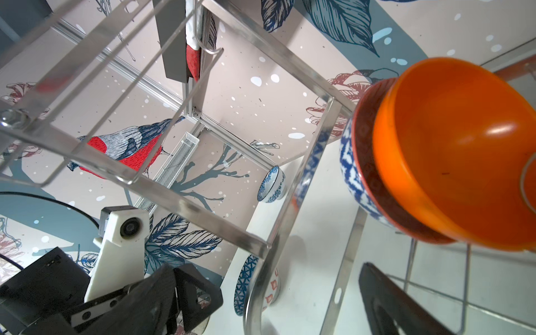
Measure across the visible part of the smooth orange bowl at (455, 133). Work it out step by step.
Actual size ≈ 10.8 cm
Edge pixels: (454, 59), (454, 238)
Size in the image = 238 - 59 = 179 px
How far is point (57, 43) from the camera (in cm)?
65.6
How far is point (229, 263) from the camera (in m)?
0.736
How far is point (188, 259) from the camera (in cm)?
68.9
